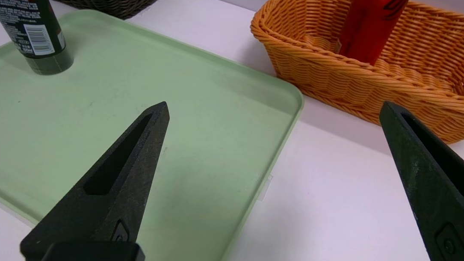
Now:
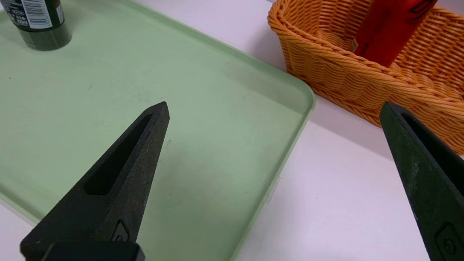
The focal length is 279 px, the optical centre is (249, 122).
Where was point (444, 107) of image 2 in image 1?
[423, 96]
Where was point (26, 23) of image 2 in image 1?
[31, 50]
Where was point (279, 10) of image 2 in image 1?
[261, 19]
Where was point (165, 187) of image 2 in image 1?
[162, 191]
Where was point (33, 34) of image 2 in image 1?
[38, 61]
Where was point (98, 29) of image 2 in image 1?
[98, 51]
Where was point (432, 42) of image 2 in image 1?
[416, 37]
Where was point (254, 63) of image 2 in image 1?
[243, 70]
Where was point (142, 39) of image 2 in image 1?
[138, 57]
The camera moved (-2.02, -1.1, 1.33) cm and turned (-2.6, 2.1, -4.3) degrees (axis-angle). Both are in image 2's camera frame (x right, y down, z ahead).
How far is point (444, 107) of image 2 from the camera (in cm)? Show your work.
In image 1: (423, 96)
Lens distortion: small
With the camera's turn undone = (423, 96) rotated by (2.6, -2.1, 4.3) degrees = (412, 96)
Shift in x = 412 - 444 = -32 px
Pixels from centre = 412 - 249 = 163 px
Depth = (focal length * move right - pixels from centre * move ahead) / shift = (279 * (-2.02) - 163 * 1.33) / (-32) = (-563.58 - 216.79) / (-32) = -780.37 / (-32) = 24.4 cm
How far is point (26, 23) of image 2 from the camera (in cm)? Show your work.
In image 1: (31, 50)
Lens distortion: small
With the camera's turn undone = (31, 50) rotated by (2.6, -2.1, 4.3) degrees = (18, 17)
Shift in x = 18 - 26 = -8 px, too small to triangulate
Depth by eye ~ 28.8 cm
